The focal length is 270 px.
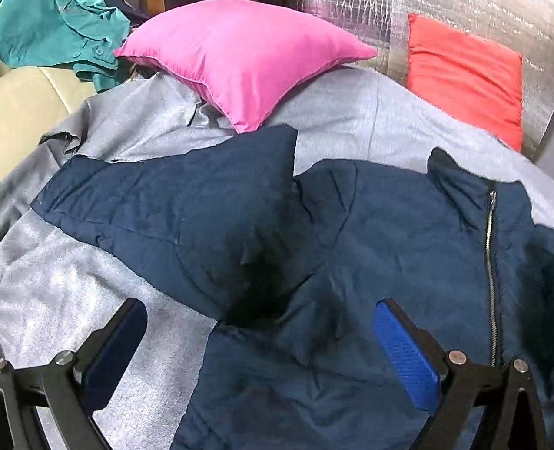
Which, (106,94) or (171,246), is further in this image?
(106,94)

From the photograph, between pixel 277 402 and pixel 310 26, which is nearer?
pixel 277 402

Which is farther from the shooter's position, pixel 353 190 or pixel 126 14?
pixel 126 14

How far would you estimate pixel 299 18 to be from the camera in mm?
376

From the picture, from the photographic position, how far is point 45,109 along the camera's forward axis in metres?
0.326

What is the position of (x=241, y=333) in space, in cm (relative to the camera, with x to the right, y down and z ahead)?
(-2.4, 7.7, 17.7)

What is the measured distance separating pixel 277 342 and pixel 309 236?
9.5 cm

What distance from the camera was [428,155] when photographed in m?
0.391

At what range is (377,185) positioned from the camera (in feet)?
0.919

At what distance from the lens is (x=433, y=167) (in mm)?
294

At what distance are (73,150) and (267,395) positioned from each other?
0.473 meters

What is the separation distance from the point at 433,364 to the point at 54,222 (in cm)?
37.8

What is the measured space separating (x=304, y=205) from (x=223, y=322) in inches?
5.33

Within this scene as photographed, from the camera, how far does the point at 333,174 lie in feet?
0.954

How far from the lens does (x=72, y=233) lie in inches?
9.23

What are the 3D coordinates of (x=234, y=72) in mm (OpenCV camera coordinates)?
(-55, -207, 317)

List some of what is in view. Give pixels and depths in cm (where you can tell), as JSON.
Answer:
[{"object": "pink pillow", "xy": [241, 57], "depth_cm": 31.4}, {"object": "teal garment", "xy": [59, 31]}, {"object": "orange cushion", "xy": [467, 78]}]

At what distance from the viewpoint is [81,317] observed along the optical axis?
0.187m
